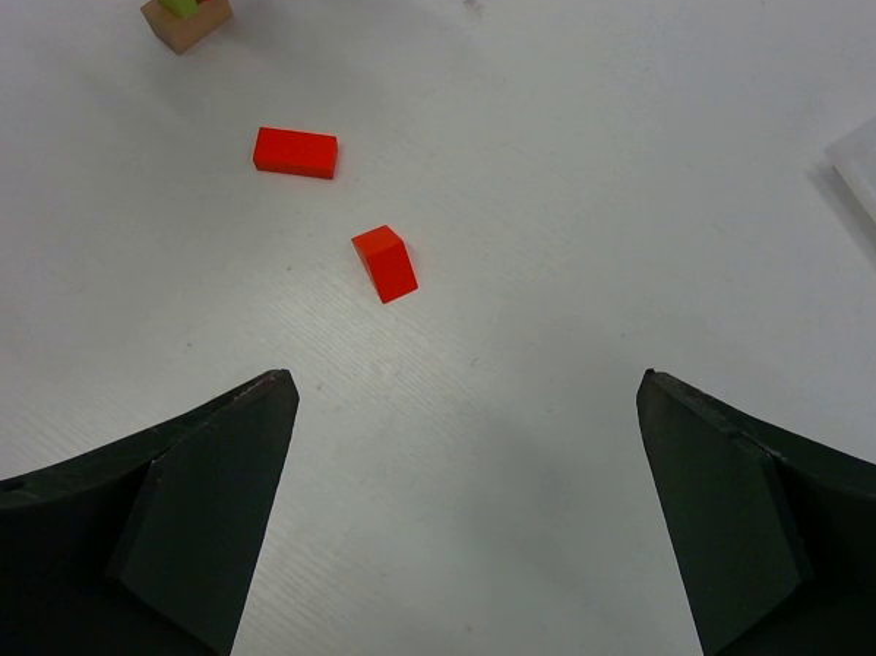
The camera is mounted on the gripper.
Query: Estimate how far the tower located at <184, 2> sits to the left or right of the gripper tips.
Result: 18.0 centimetres to the left.
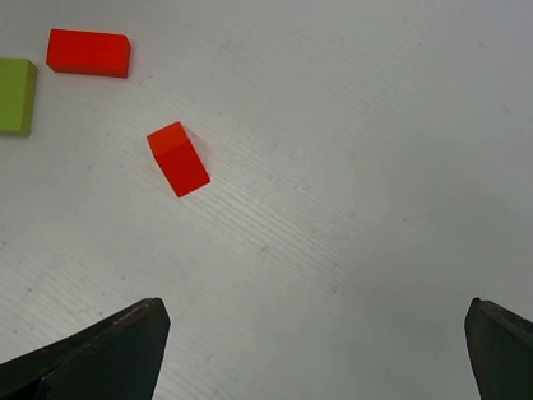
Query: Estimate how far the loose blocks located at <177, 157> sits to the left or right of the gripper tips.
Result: 8.7 centimetres to the left.
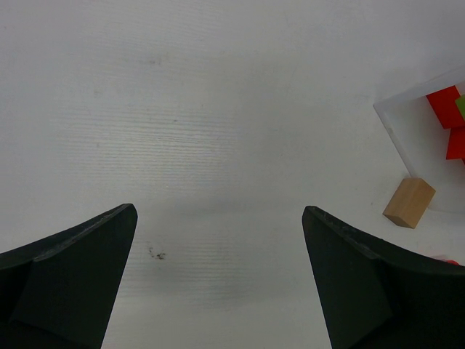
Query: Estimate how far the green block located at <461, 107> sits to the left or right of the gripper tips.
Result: 25.8 centimetres to the right.
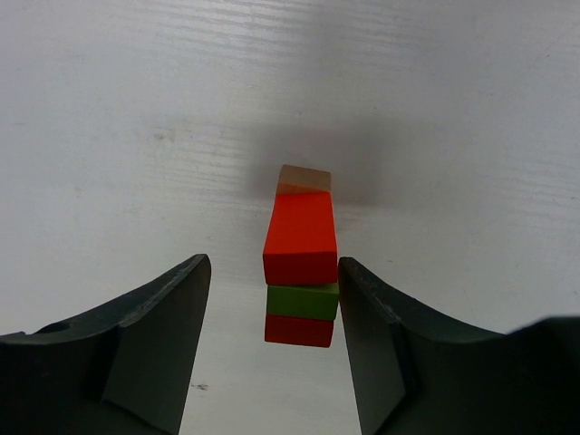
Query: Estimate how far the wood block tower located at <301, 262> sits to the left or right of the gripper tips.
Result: 1.1 centimetres to the right.
